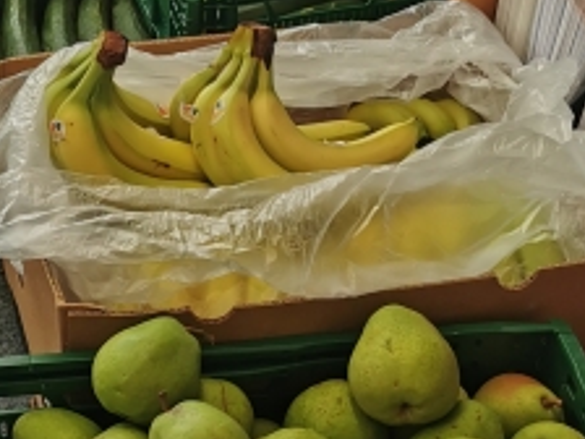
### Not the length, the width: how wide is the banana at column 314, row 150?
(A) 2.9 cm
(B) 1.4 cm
A

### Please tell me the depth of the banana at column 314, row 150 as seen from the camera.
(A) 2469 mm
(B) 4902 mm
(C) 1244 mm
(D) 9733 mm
A

